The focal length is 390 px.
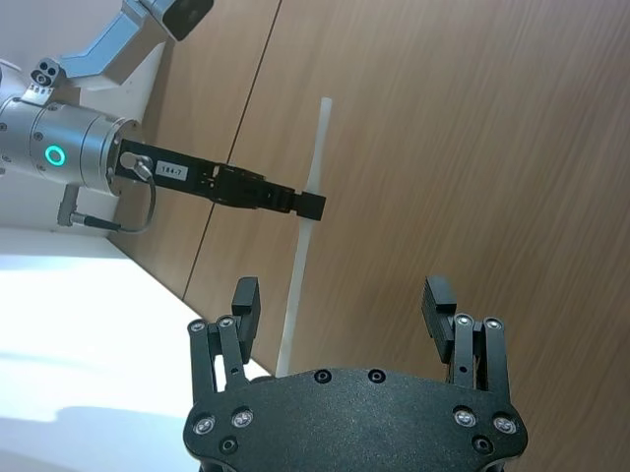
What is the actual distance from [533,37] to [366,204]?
0.952ft

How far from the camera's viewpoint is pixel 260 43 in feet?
2.86

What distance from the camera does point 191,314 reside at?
2.663ft

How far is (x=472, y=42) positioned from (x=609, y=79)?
17.4 centimetres

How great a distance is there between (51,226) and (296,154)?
0.84 m

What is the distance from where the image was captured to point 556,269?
40.6 cm

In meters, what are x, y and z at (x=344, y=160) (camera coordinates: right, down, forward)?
(0.043, -0.119, 0.616)

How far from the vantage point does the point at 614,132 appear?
1.296 ft

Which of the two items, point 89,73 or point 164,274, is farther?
point 164,274

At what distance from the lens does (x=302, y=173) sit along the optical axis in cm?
68.9

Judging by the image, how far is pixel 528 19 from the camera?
0.47 metres

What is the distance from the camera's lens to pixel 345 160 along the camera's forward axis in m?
0.61

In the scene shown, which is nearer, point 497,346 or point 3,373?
point 497,346

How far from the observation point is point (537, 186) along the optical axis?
429mm

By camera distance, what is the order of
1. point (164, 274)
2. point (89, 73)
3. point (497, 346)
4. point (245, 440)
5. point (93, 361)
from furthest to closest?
point (164, 274), point (93, 361), point (89, 73), point (497, 346), point (245, 440)

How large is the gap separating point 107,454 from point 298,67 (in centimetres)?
67.9

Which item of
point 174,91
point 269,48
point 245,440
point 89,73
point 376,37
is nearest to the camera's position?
point 245,440

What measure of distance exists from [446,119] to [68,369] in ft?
1.93

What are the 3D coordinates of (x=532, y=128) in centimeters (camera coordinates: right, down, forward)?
(24.9, -12.5, 44.5)

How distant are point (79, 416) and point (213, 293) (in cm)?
41.2

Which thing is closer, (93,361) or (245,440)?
(245,440)

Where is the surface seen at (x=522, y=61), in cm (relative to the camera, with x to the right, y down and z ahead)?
(24.9, -21.2, 46.5)

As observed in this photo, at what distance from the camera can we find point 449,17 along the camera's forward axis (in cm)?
54.2
